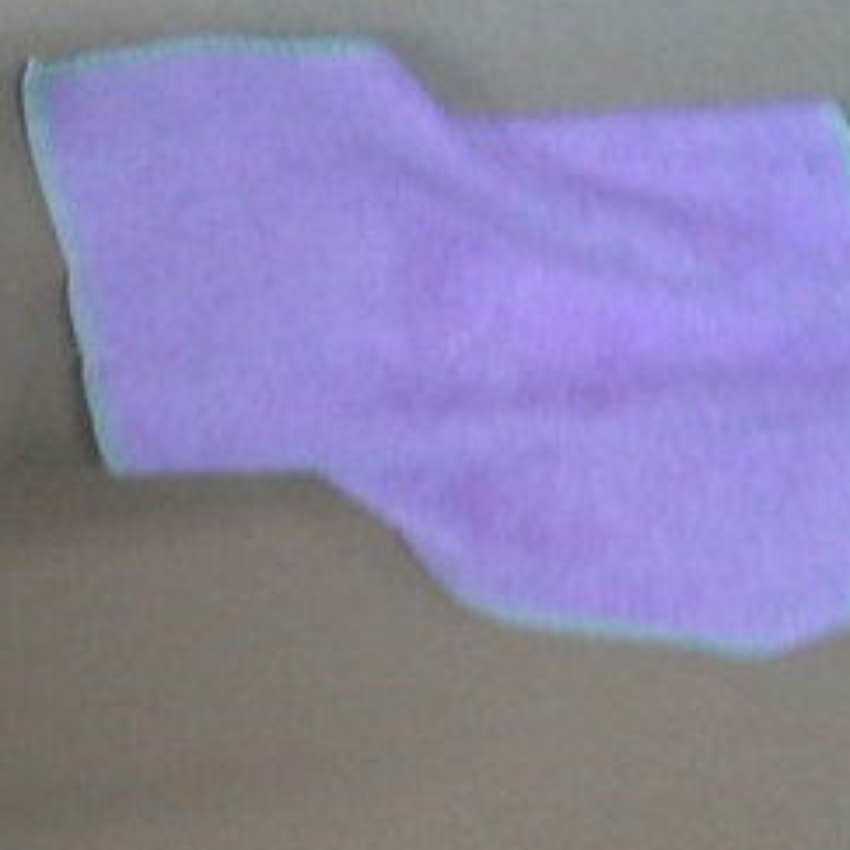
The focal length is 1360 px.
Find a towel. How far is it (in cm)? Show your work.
Pixel: (578, 348)
Endpoints: (423, 559), (481, 119)
Apparent size = √((481 - 423)² + (559 - 119)²) = 444 px
Physical size ≈ 13.2 cm
Depth = focal length × physical size / apparent size = 1360 × 13.2 / 444 = 40.4 cm
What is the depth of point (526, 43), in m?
0.370
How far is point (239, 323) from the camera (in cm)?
39.2
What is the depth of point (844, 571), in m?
0.421
